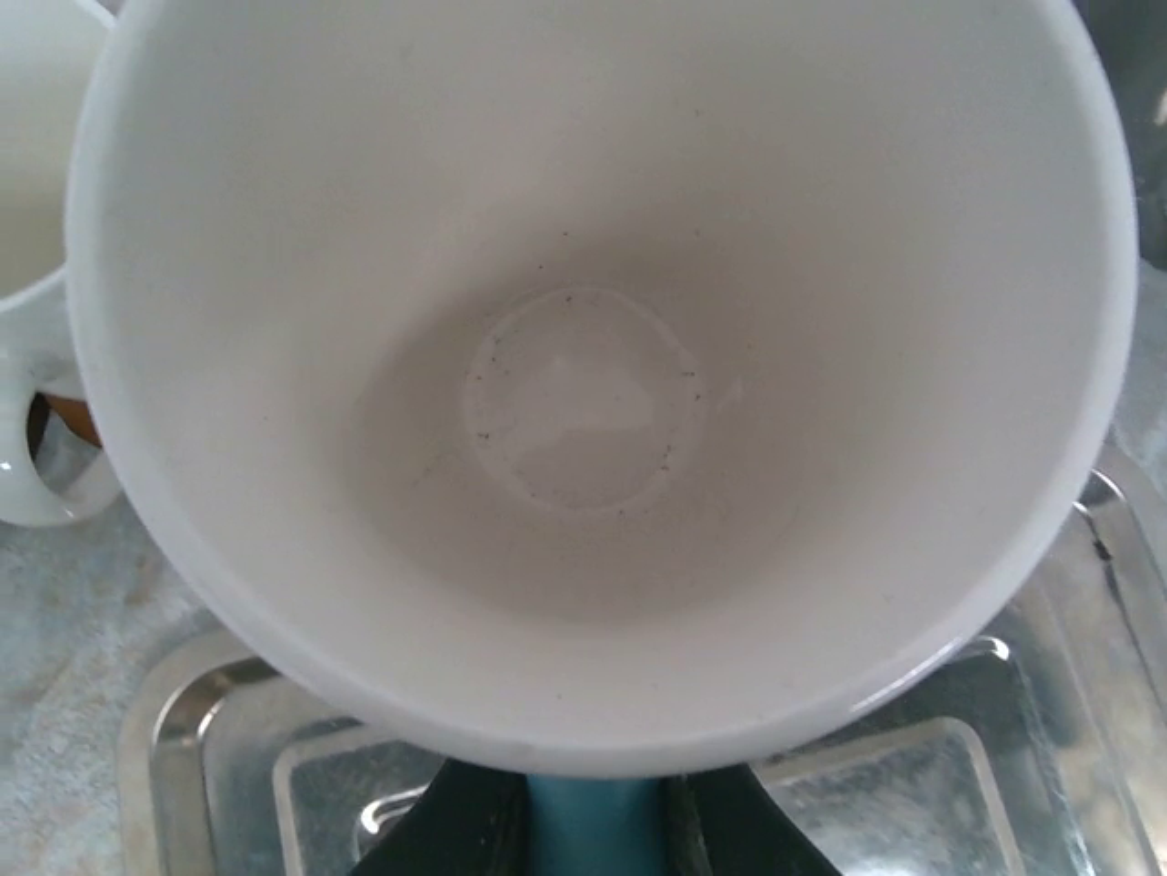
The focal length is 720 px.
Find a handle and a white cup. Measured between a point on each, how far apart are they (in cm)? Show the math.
Handle: at (30, 502), depth ≈ 14.8 cm
White cup: at (606, 378), depth ≈ 14.1 cm
Gap across the image ≈ 12.3 cm
Depth gap = 14.8 - 14.1 = 0.7 cm
Distance = √(gap across the image² + depth gap²) = √(12.3² + 0.7²) = 12.3 cm
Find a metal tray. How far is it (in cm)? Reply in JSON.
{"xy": [1018, 761], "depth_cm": 23.3}
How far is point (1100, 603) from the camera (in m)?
0.25
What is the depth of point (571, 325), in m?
0.14
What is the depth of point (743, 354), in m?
0.12
